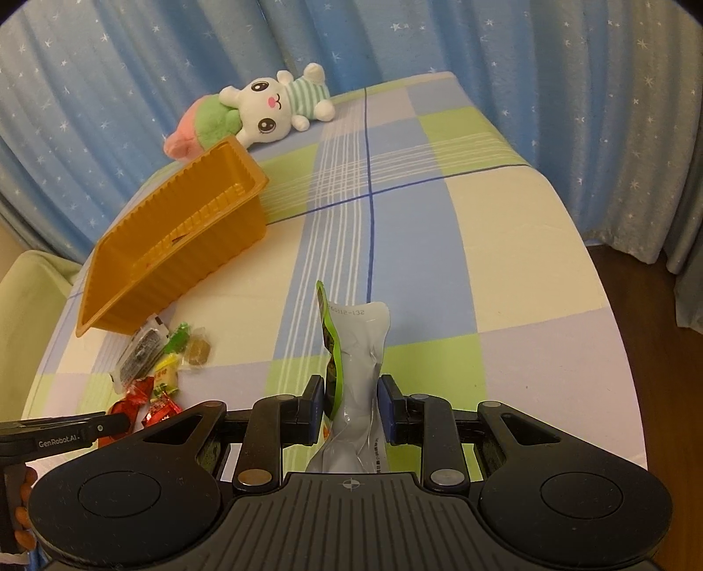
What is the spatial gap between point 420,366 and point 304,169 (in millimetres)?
315

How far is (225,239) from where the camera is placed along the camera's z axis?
31.1cm

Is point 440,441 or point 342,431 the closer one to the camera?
point 440,441

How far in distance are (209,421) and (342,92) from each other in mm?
799

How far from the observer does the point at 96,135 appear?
679mm

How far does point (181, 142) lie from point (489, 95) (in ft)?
2.29

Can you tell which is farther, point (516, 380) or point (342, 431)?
point (516, 380)

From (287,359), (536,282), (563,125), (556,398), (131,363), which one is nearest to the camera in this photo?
(556,398)

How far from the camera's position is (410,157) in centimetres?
34.1

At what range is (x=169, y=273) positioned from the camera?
0.979 feet

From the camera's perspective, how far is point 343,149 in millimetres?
406

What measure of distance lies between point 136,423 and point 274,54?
71.4 centimetres

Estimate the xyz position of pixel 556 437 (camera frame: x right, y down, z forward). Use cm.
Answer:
(5.1, 3.3, 6.5)

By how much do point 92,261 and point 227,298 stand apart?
0.852 feet

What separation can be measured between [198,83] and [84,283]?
55.2 centimetres

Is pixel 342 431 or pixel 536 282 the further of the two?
pixel 536 282

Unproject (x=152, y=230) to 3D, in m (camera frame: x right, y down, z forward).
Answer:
(-0.297, -0.110, 0.420)

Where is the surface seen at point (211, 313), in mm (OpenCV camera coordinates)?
(-135, 9, 300)

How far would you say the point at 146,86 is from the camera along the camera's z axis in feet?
1.93

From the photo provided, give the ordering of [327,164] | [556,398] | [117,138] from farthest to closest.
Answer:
[117,138]
[327,164]
[556,398]

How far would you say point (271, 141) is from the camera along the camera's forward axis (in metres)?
0.50

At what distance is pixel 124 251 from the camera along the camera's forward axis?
1.357 feet

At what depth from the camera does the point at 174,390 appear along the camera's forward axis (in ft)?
0.83
